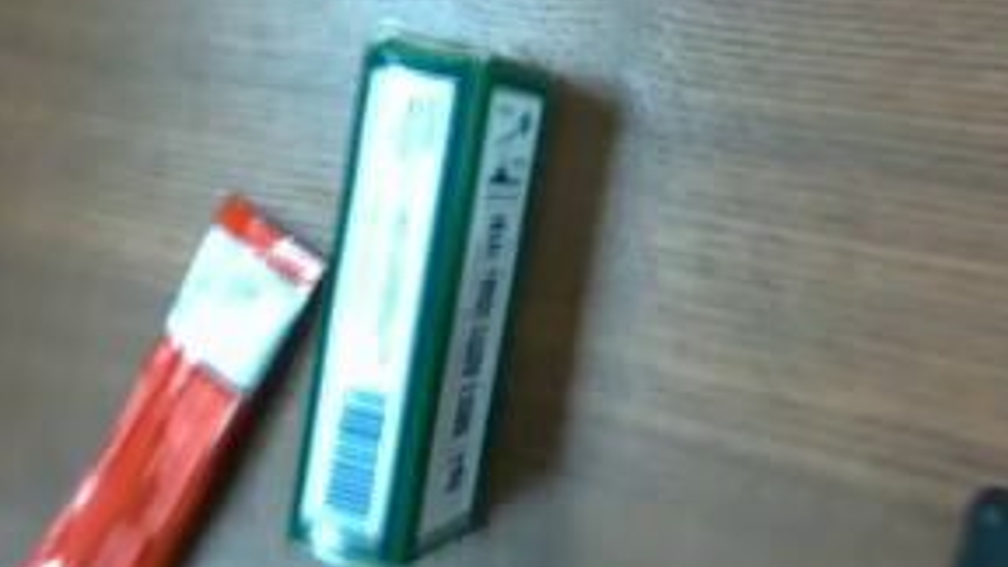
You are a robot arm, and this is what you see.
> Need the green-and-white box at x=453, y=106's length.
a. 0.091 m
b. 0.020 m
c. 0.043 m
a
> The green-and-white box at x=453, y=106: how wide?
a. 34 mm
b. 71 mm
a
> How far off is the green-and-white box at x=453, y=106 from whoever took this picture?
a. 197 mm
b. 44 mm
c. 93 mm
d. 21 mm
a
